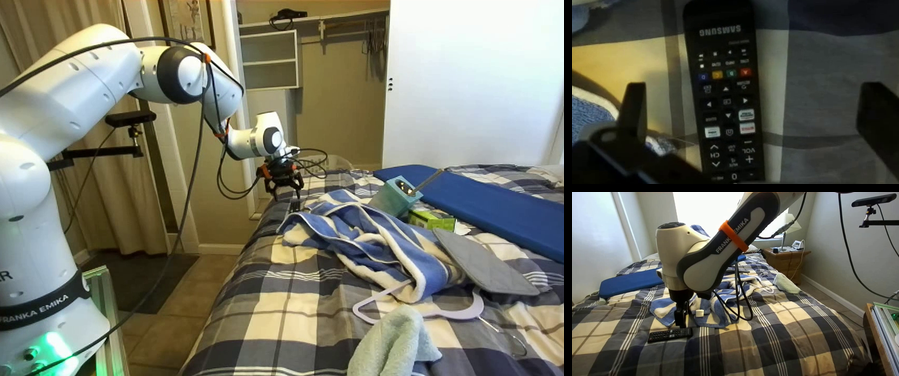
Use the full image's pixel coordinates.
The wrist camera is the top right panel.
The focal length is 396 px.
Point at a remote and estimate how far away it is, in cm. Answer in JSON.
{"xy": [724, 81], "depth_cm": 24.9}
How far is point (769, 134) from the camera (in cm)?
27.4
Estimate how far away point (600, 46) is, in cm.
25.7
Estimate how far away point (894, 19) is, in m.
0.238
